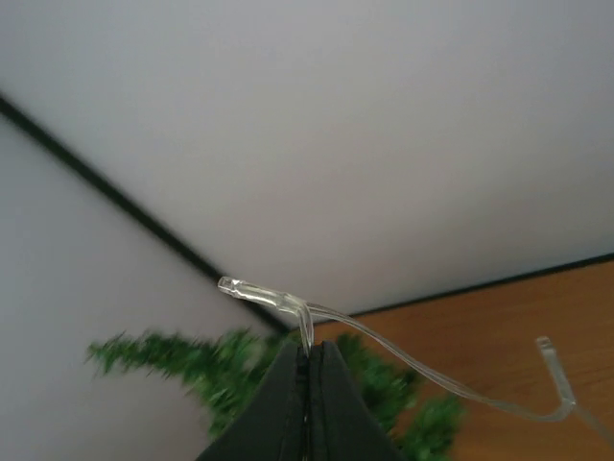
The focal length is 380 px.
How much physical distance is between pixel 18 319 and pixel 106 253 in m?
0.213

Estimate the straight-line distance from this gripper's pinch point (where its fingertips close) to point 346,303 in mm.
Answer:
825

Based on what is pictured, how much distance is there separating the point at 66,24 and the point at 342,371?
2.420 feet

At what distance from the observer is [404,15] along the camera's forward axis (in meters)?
0.439

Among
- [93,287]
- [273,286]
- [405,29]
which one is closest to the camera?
[405,29]

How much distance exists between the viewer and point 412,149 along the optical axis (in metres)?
0.559

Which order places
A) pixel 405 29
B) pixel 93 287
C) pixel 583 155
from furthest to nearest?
1. pixel 93 287
2. pixel 583 155
3. pixel 405 29

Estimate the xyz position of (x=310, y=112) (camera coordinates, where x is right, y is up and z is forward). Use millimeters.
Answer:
(6, 175, 568)

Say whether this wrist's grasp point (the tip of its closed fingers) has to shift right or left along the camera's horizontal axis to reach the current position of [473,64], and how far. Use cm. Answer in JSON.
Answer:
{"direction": "right", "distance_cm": 20.2}

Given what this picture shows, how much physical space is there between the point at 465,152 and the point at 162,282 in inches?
29.65

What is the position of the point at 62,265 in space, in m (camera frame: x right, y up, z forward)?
(-0.523, -0.079, 0.797)

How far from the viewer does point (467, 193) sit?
1.913 ft

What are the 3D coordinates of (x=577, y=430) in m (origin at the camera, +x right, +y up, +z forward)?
(0.325, -0.243, 0.447)

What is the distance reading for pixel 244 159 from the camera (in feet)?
2.229

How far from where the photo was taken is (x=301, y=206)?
0.716 meters

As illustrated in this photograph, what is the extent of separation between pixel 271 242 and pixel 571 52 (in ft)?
1.964

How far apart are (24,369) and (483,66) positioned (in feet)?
2.984

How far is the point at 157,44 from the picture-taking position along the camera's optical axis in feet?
1.861

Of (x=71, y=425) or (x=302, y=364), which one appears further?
(x=71, y=425)

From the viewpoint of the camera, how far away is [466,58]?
450mm

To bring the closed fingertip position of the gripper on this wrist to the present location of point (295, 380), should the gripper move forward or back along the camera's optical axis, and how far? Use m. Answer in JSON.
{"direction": "back", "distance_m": 0.023}

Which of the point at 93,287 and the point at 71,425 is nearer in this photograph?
the point at 71,425

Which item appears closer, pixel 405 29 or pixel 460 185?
pixel 405 29

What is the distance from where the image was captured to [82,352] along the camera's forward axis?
76.9cm

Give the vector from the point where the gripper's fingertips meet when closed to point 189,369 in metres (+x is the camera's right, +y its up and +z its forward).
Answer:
(-0.106, -0.092, 0.236)

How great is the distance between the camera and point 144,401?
2.684ft

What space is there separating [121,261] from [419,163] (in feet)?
2.330
